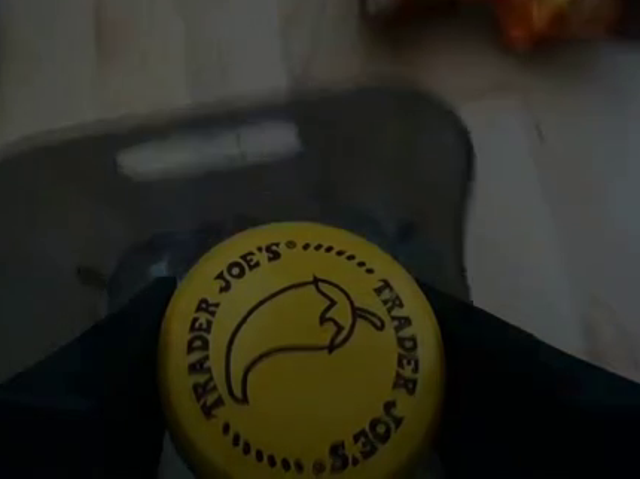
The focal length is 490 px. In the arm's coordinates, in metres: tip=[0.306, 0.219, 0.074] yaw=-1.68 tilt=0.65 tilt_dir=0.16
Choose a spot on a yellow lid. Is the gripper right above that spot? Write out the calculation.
Yellow lid: pixel (301, 374)
Where the gripper would land: (297, 296)
Gap right in the picture ≈ 0.004 m
Gap up in the picture ≈ -0.015 m
Picture right, in the arm's axes = (cos(yaw), sin(yaw)) = (cos(-1.68), sin(-1.68)) = (-0.109, -0.994)
Picture up, in the arm's axes = (-sin(yaw), cos(yaw)) = (0.994, -0.109)
Move = gap right * picture right + gap up * picture up = 0.004 * (-0.109, -0.994) + (-0.015) * (0.994, -0.109) = (-0.015, -0.002) m
Goal = tip + move = (0.306, 0.219) + (-0.015, -0.002) = (0.291, 0.217) m
Length of the move = sqrt((-0.015)^2 + (-0.002)^2) = 0.015 m
Lined up (within 0.02 m)? 0.015 < 0.02, so yes
